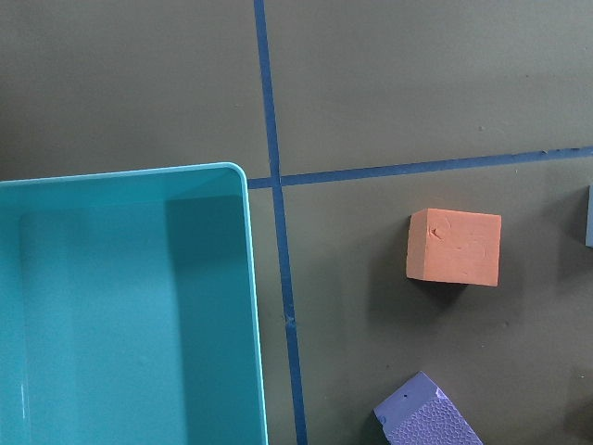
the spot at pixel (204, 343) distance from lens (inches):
16.1
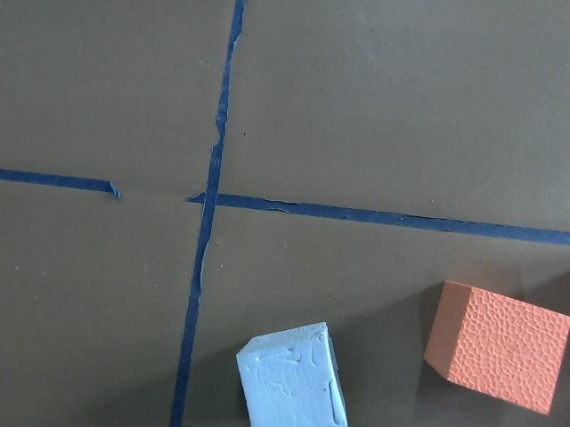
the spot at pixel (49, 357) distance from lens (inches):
13.3
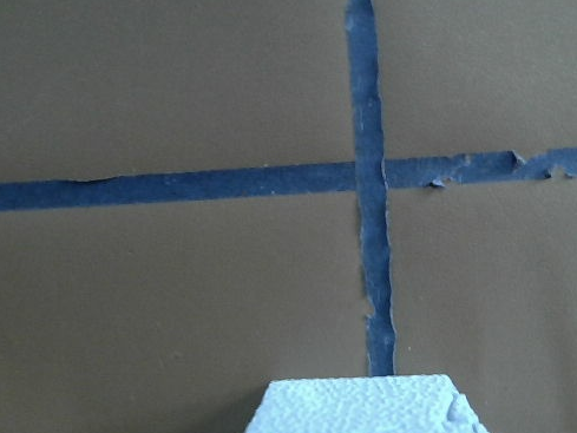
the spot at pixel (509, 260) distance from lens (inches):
6.9
